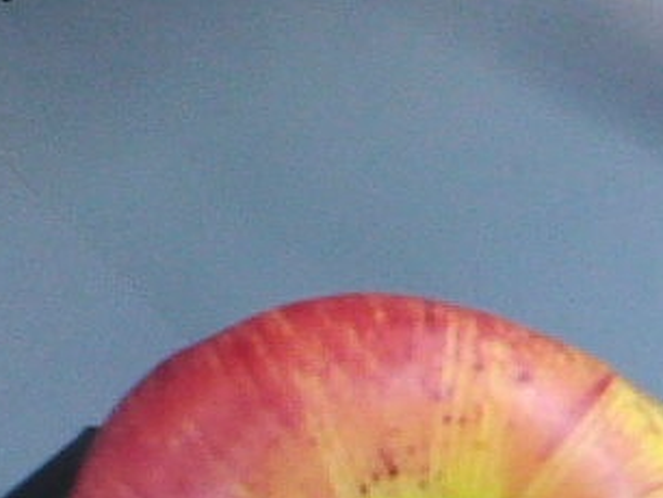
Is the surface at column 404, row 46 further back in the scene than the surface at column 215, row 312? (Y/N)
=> Y
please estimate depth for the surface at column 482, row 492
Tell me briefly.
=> Around 0.09 m.
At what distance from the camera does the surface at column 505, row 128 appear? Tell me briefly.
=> Roughly 1.89 m.
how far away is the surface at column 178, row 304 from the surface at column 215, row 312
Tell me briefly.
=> ~0.07 m
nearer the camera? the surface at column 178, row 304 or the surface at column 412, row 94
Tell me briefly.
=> The surface at column 178, row 304 is the nearer one.
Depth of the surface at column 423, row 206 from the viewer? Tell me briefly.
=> It's about 1.77 m away.
